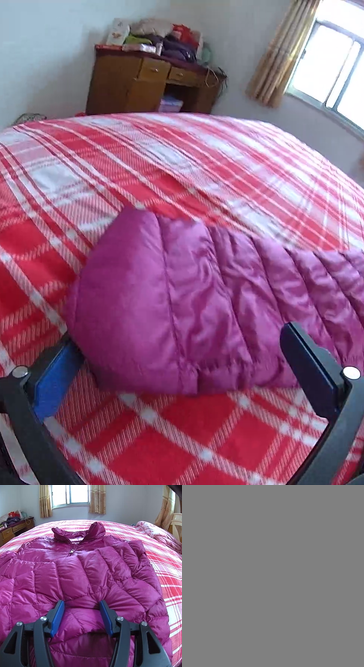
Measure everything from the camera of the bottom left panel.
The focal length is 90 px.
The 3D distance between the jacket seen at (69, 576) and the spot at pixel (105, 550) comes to 0.10 m.
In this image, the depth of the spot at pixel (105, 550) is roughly 0.18 m.
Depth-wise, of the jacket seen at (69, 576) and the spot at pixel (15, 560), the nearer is the jacket seen at (69, 576).
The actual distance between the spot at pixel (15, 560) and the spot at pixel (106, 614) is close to 0.24 m.
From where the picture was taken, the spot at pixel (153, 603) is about 0.10 m away.
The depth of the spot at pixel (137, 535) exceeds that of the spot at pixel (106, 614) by 0.45 m.
